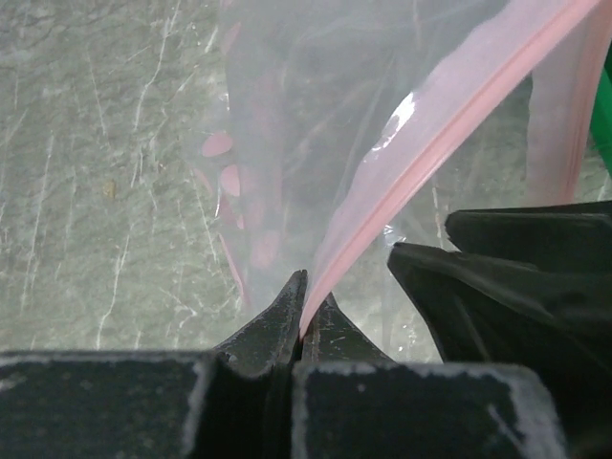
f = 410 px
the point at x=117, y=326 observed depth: 43.6 centimetres
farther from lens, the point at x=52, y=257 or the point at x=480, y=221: the point at x=52, y=257
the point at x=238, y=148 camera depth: 39.2 centimetres
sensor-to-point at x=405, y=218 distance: 36.3 centimetres
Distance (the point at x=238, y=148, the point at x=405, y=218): 16.8 centimetres
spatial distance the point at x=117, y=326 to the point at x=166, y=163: 17.7 centimetres
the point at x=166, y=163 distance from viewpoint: 40.9 centimetres
